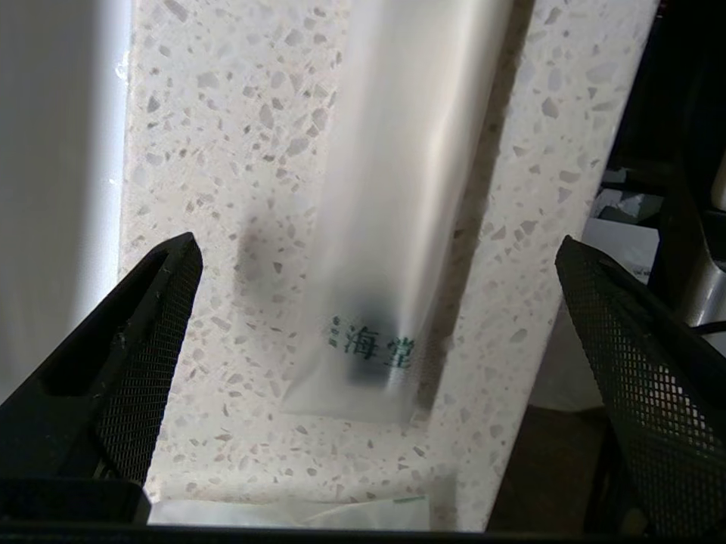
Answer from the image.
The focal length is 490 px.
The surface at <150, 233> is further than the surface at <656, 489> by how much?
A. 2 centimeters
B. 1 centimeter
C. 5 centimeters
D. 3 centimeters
C. 5 centimeters
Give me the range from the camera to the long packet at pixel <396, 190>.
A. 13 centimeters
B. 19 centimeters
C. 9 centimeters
A. 13 centimeters
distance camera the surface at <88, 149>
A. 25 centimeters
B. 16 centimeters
A. 25 centimeters
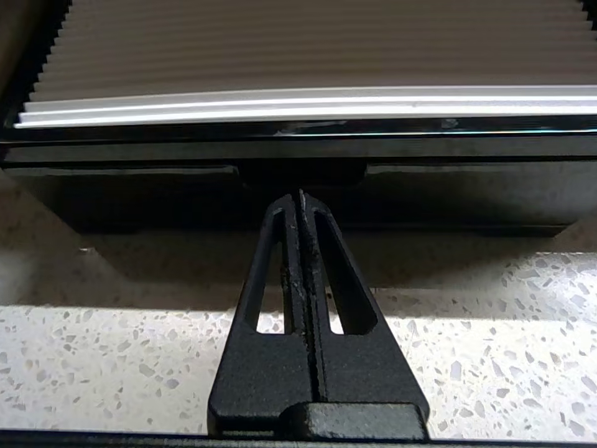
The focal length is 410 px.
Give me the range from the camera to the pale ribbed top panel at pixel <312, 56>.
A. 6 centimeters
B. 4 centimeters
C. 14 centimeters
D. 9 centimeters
C. 14 centimeters
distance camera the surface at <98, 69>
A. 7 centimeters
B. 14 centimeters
B. 14 centimeters
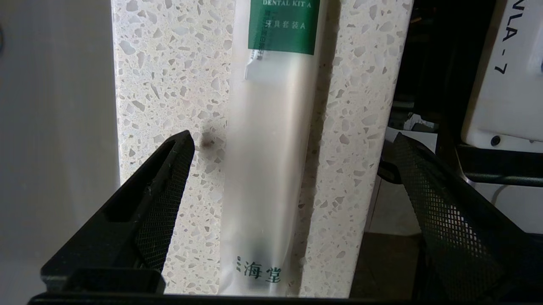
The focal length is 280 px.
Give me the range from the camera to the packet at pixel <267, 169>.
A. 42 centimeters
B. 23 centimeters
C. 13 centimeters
C. 13 centimeters
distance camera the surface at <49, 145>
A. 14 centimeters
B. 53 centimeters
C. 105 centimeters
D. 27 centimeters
D. 27 centimeters
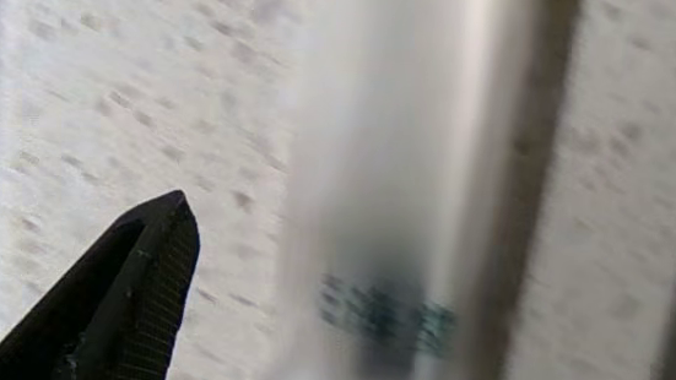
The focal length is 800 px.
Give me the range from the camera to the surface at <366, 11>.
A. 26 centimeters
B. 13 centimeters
B. 13 centimeters
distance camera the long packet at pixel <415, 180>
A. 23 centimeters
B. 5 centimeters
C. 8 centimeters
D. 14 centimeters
D. 14 centimeters
